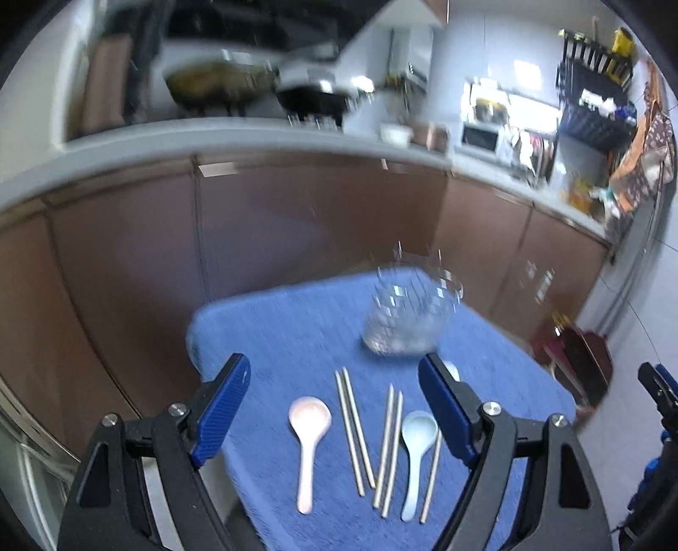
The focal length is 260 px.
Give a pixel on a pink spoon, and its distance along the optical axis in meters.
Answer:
[307, 441], 0.273 meters

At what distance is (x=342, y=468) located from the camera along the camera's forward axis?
254 millimetres

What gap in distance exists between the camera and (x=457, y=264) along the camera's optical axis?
1.25m

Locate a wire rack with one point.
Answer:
(407, 318)

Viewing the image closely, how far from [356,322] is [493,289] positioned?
3.286 feet

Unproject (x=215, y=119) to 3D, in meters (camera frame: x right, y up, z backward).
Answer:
(-0.323, 0.443, -0.538)

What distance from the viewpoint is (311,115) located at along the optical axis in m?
0.77

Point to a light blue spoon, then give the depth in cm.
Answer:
(415, 449), 27.1 cm

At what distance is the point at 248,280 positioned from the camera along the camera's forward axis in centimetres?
53.6

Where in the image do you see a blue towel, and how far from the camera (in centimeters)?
(276, 338), 42.8 centimeters

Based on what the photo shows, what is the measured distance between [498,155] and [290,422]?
5.799 ft

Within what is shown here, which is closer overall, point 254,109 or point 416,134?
point 254,109

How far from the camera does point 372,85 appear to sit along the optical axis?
119.6 centimetres

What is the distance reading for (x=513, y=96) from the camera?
1.08 metres

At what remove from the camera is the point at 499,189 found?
0.97 meters

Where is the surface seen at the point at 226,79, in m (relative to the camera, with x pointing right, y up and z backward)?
(-0.258, 0.483, -0.427)

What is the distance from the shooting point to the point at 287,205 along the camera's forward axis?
0.52m

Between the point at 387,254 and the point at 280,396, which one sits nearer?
the point at 280,396

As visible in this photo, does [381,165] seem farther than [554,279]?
No

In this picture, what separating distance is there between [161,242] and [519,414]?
66.8cm

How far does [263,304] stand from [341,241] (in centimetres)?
31.7
